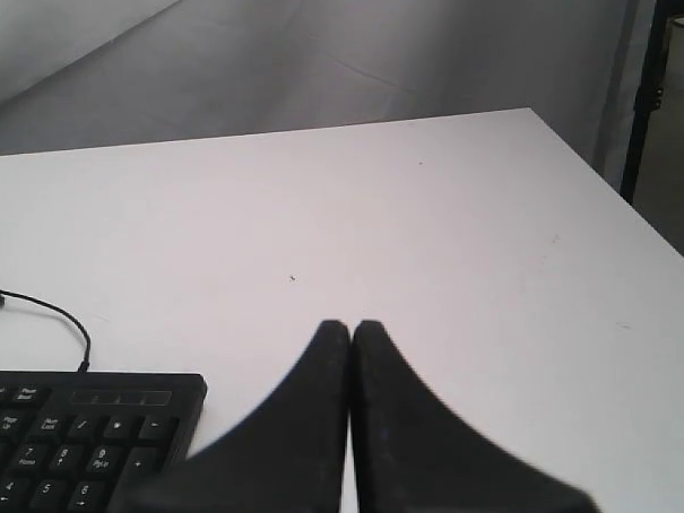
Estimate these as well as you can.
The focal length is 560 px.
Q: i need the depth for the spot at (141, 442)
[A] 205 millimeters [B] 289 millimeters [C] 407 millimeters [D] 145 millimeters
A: B
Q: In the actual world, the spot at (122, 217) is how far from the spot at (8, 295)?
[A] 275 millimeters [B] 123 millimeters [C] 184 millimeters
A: B
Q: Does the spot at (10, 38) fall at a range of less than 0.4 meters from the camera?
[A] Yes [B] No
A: B
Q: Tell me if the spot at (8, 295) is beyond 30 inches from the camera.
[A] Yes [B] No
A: B
